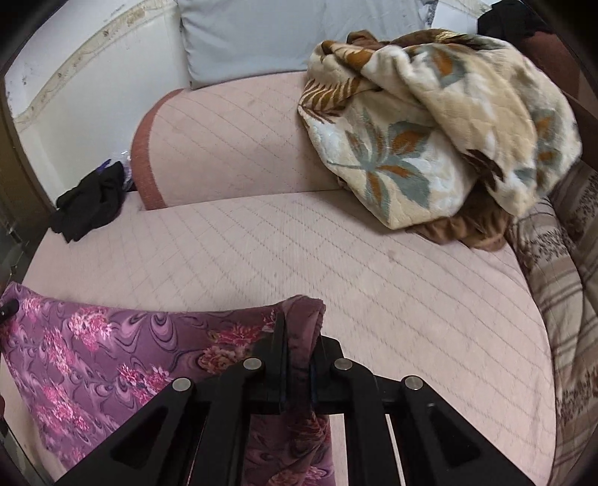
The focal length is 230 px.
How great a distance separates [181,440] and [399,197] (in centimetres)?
30.3

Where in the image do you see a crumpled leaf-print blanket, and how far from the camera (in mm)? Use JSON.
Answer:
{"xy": [449, 131], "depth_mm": 192}

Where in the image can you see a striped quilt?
(561, 280)

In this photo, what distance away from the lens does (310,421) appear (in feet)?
0.277

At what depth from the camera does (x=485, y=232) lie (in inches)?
10.49

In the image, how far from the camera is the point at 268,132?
1.195 ft

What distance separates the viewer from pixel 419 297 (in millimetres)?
246

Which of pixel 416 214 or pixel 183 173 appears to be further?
pixel 183 173

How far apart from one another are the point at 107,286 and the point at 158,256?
114 millimetres

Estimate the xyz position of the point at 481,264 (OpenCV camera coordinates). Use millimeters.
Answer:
(275, 10, 258)

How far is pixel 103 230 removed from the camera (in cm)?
39.7

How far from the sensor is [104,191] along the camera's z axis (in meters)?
0.398

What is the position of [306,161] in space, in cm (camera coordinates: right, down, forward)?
(2.1, -17.1, 38.9)

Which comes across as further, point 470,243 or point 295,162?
point 295,162

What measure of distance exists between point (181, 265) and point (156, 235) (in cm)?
11.3

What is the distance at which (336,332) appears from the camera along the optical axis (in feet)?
0.767

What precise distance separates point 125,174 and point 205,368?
550 millimetres

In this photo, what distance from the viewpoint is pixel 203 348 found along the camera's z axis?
173 mm

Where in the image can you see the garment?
[93, 355]

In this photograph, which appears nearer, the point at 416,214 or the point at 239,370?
the point at 239,370
